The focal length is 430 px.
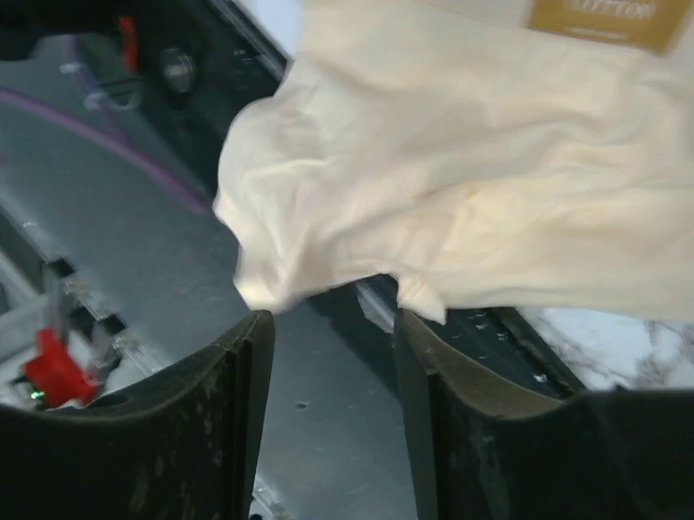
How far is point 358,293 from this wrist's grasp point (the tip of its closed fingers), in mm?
168

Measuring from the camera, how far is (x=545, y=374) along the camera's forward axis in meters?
0.27

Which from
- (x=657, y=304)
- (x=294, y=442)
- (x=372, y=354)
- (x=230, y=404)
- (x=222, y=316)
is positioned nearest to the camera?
(x=230, y=404)

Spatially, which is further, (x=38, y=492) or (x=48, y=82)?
(x=48, y=82)

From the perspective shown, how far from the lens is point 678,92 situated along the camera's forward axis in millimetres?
163

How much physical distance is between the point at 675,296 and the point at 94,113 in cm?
46.9

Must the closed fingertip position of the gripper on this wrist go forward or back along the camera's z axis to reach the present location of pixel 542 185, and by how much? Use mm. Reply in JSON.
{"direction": "forward", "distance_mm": 59}

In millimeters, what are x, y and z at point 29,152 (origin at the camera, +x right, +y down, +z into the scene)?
(-404, -140, 528)

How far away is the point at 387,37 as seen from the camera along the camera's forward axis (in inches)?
8.44

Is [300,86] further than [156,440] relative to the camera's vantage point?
Yes

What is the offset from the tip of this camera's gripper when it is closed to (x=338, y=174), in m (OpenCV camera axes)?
(-0.001, -0.072, 0.103)

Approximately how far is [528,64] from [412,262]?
4.66 inches

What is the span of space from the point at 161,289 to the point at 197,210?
178 millimetres

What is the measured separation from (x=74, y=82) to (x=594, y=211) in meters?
0.44

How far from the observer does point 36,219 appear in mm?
641

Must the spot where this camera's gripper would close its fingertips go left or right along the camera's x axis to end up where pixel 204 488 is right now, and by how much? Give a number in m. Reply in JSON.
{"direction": "left", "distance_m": 0.022}

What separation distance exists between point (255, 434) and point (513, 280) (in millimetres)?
177

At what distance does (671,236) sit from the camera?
18.8cm

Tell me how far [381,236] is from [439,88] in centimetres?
8.8

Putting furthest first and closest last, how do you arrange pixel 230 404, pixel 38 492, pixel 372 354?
pixel 372 354 > pixel 230 404 > pixel 38 492

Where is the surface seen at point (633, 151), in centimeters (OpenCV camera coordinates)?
(12.1, -4.8, 18.0)

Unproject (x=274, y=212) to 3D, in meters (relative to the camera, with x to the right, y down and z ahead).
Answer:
(-0.047, -0.031, 0.266)

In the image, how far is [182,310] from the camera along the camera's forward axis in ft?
1.65

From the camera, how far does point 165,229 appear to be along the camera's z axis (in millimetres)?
431

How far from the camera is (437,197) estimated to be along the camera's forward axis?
9.51 inches

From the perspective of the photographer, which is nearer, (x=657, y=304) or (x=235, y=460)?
(x=235, y=460)

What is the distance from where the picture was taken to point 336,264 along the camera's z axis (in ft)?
0.88
